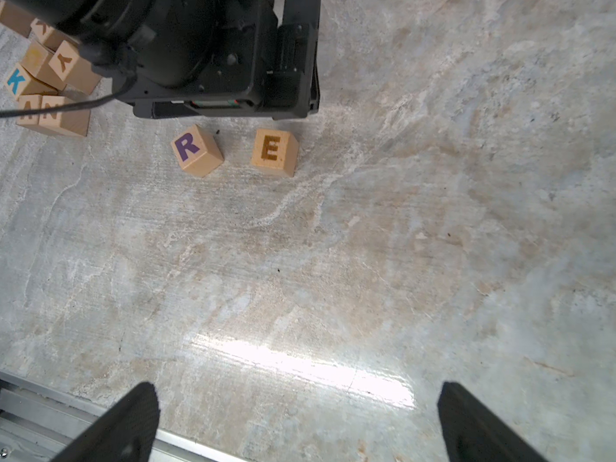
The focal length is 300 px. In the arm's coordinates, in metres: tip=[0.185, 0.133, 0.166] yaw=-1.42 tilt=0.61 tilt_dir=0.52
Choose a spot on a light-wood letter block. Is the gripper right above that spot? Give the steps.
Light-wood letter block: at (68, 63)
Spot straight below the gripper: (350, 314)
Offset right in the image ≈ -0.279 m
Offset up in the image ≈ 0.226 m
Image right, in the arm's axes = (cos(yaw), sin(yaw)) = (cos(-1.42), sin(-1.42)) = (0.150, -0.989)
Image up, in the arm's axes = (-sin(yaw), cos(yaw)) = (0.989, 0.150)
Move = offset right × image right + offset up × image up = -0.279 × (0.150, -0.989) + 0.226 × (0.989, 0.150) = (0.182, 0.310) m
Goal = tip + move = (0.185, 0.133) + (0.182, 0.310) = (0.367, 0.443) m
Distance to move = √(0.182² + 0.310²) = 0.359 m
Lined up (within 0.02 m)? 0.359 ≥ 0.02, so no
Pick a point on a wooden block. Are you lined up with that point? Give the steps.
Wooden block: at (197, 153)
Spot straight below the gripper: (350, 314)
Offset right in the image ≈ -0.128 m
Offset up in the image ≈ 0.127 m
Image right, in the arm's axes = (cos(yaw), sin(yaw)) = (cos(-1.42), sin(-1.42)) = (0.150, -0.989)
Image up, in the arm's axes = (-sin(yaw), cos(yaw)) = (0.989, 0.150)
Move = offset right × image right + offset up × image up = -0.128 × (0.150, -0.989) + 0.127 × (0.989, 0.150) = (0.106, 0.146) m
Goal = tip + move = (0.185, 0.133) + (0.106, 0.146) = (0.291, 0.279) m
Distance to move = √(0.106² + 0.146²) = 0.180 m
Lined up (within 0.02 m)? 0.180 ≥ 0.02, so no
